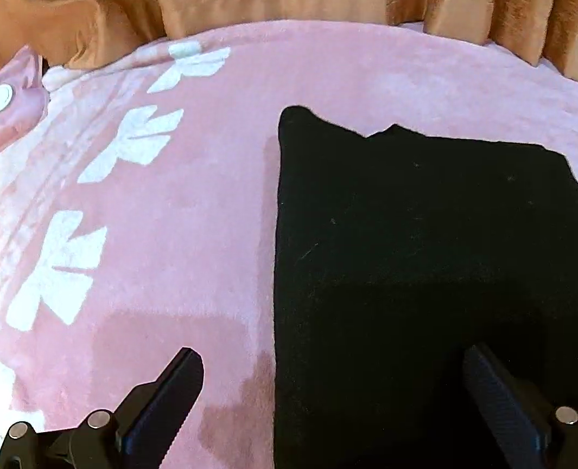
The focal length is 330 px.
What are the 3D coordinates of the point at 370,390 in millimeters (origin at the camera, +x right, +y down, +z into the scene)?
(30, 59, 113)

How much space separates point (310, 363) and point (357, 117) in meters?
0.209

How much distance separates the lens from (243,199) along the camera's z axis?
223 millimetres

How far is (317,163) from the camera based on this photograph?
182 millimetres

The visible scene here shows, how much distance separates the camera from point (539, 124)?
0.793 feet

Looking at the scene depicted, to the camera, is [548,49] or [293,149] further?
[548,49]

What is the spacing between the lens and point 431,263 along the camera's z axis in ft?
0.450

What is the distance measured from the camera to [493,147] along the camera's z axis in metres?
0.175

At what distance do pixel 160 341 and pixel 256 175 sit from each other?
0.422 feet

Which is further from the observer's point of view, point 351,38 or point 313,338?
point 351,38

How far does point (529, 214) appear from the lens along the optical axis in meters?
0.142

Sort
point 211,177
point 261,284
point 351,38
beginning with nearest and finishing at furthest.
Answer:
1. point 261,284
2. point 211,177
3. point 351,38

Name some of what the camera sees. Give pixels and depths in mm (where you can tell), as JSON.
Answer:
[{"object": "black garment", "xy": [440, 279], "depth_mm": 132}, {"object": "pink blanket", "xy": [169, 279], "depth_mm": 194}, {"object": "white button", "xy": [1, 100]}]

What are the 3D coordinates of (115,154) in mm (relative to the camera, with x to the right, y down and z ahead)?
(-168, -77, 283)

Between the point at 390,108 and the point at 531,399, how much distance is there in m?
0.257

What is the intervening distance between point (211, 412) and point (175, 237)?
114 mm

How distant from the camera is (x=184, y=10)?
33.6 centimetres

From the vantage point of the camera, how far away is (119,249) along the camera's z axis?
21.4 centimetres
